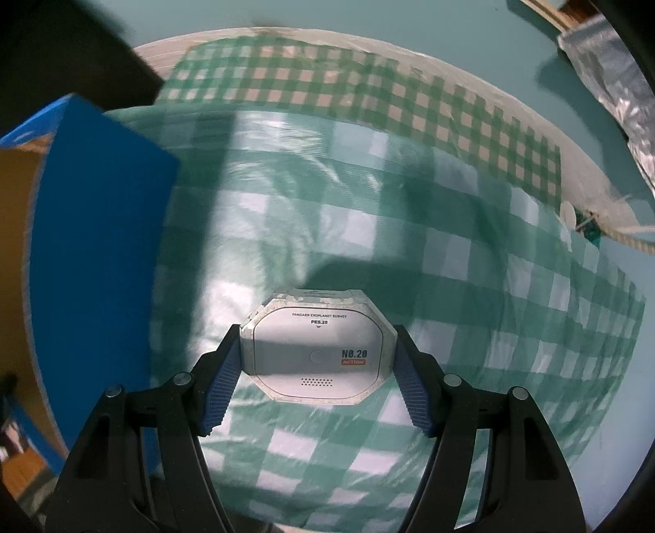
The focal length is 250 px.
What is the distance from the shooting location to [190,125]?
15.6 centimetres

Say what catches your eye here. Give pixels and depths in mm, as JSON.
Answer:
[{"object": "green checked cloth", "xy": [470, 262], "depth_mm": 151}]

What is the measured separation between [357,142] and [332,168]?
0.03 meters

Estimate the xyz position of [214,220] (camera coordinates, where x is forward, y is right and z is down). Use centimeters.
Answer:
(15.9, -6.9, -3.0)

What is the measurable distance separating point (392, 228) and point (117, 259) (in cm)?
17.4

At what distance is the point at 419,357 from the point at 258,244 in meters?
0.12

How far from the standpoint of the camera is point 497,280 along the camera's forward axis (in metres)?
0.15

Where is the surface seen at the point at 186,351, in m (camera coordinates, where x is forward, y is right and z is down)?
(0.164, -0.099, 0.065)

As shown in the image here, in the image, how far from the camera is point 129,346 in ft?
0.46

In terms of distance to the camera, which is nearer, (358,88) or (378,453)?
(378,453)

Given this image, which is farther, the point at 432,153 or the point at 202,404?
the point at 432,153

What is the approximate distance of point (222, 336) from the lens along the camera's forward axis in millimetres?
162

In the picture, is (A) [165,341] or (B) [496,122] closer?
(A) [165,341]

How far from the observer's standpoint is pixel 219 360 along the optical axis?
0.09 meters

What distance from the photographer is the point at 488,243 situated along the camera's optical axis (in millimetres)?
149

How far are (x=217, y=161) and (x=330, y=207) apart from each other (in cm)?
8.7

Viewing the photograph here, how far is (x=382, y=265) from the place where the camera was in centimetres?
15.5

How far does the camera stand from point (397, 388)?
0.16 meters
